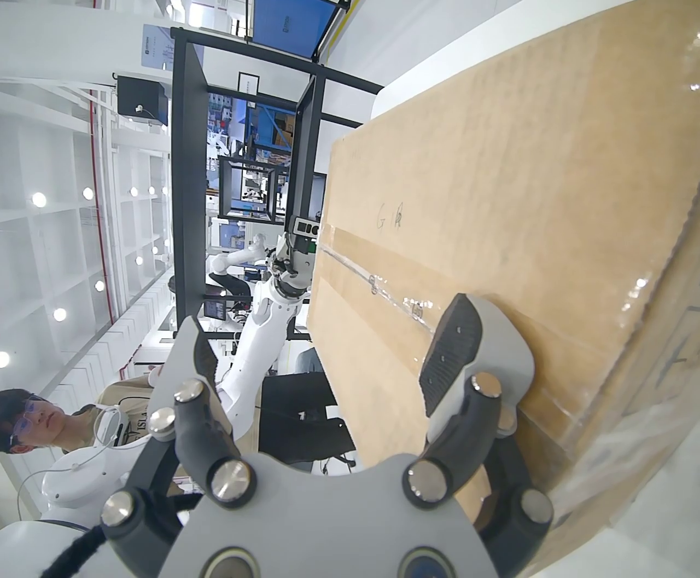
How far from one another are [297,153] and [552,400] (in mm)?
1083

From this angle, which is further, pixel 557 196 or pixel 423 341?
pixel 423 341

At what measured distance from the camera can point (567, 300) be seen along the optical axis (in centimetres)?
7.4

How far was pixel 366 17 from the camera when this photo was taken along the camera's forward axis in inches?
87.34

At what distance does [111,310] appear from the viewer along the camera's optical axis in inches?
166.31

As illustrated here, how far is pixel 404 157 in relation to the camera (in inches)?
6.27

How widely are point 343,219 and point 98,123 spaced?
5324 mm

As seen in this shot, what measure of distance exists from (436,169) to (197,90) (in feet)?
2.88

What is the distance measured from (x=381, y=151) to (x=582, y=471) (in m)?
0.20

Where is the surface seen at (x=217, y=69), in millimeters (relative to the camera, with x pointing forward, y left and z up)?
(3117, 1563, 2723)

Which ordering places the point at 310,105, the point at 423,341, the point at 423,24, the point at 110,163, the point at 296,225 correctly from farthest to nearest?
the point at 110,163
the point at 423,24
the point at 310,105
the point at 296,225
the point at 423,341

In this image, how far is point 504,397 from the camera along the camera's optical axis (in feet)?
0.24

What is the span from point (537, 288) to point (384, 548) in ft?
0.27

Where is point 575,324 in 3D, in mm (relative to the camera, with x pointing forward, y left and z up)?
(72, -66, -11)

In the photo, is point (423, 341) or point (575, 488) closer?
point (575, 488)

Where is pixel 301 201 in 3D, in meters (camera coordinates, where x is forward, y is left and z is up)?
(0.755, 0.122, 0.244)

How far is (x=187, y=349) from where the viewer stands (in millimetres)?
97

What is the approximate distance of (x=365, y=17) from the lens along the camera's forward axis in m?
2.26

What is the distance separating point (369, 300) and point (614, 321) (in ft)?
0.48

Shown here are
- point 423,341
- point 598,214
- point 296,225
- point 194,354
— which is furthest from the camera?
point 296,225

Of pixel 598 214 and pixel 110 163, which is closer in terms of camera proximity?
pixel 598 214

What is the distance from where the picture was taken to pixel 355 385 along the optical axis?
0.707 feet

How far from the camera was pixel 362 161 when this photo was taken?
0.713 ft
